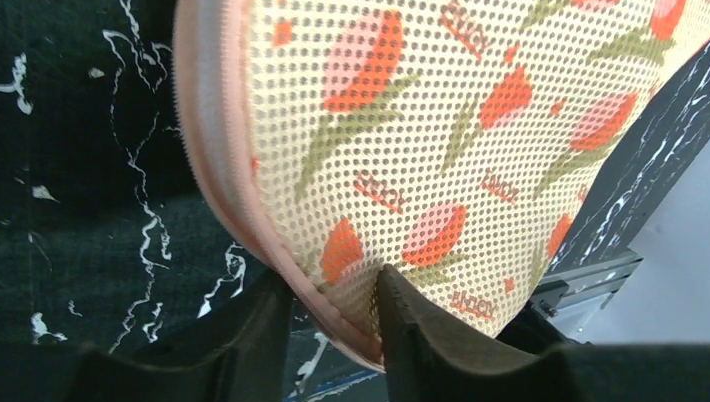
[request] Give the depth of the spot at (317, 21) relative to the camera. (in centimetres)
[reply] 10.5
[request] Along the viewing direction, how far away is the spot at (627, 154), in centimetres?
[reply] 37.7
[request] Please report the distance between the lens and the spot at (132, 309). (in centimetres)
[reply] 17.7
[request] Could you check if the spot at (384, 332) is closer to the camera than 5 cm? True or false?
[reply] false
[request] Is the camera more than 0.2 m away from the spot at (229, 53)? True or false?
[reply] false
